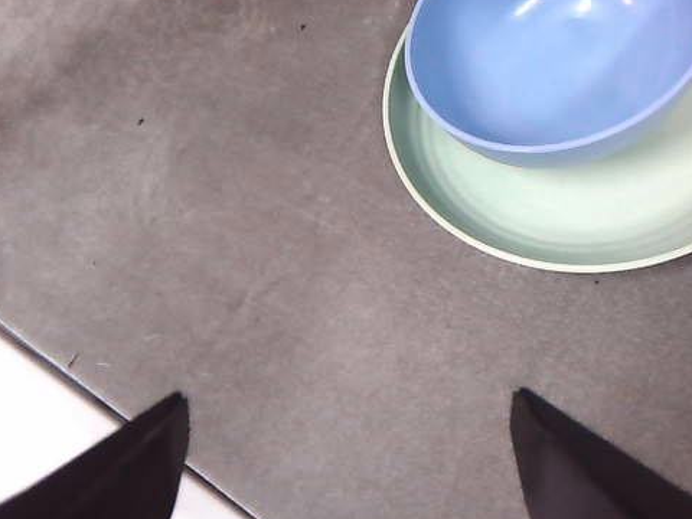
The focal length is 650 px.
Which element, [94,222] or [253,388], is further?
[94,222]

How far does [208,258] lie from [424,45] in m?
0.17

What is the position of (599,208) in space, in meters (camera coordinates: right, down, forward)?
(0.122, -0.025, 0.315)

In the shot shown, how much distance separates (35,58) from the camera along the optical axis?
0.48m

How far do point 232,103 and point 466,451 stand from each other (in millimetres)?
252

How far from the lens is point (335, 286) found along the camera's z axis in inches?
13.65

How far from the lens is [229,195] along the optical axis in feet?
1.27

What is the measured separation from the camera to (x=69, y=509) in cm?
8.1

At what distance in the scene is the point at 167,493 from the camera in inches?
4.33

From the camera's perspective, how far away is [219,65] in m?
0.42

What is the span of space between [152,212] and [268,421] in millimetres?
153

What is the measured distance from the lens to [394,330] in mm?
329

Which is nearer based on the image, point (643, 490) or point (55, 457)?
point (643, 490)

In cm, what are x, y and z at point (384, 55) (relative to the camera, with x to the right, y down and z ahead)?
(2.3, -12.2, 38.9)

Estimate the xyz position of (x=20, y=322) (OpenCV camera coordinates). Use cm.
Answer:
(-19.9, 3.8, 40.0)

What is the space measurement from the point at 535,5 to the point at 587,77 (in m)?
0.05

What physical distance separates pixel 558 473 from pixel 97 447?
70 mm

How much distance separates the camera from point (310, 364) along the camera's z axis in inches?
13.22

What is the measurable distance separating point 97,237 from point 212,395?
135 millimetres

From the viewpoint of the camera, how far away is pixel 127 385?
14.32 inches

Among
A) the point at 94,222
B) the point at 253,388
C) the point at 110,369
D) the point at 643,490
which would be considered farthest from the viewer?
the point at 94,222

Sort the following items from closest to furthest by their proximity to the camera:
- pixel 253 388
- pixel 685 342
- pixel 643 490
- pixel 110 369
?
pixel 643 490 → pixel 685 342 → pixel 253 388 → pixel 110 369

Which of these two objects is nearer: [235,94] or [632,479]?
[632,479]
